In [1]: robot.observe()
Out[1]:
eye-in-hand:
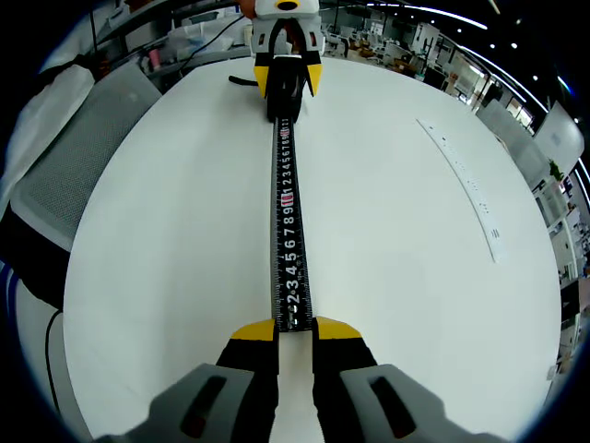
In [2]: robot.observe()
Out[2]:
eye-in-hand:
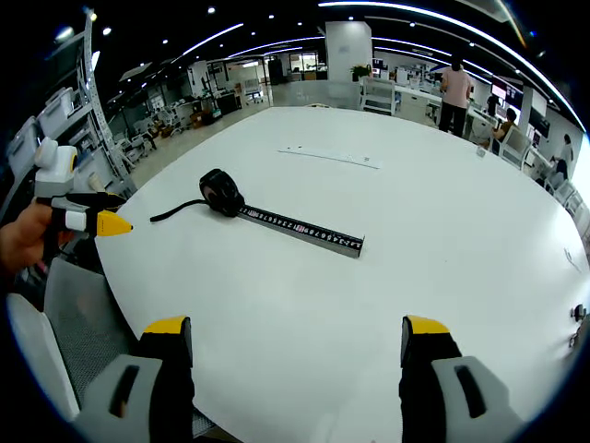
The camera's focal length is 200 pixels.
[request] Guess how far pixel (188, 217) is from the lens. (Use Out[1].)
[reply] About 0.16 metres.
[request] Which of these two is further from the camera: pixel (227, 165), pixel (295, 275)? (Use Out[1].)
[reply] My answer is pixel (227, 165).
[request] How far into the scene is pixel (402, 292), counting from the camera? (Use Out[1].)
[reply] Approximately 0.14 metres.
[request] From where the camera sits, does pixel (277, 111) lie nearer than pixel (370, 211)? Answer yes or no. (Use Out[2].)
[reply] No
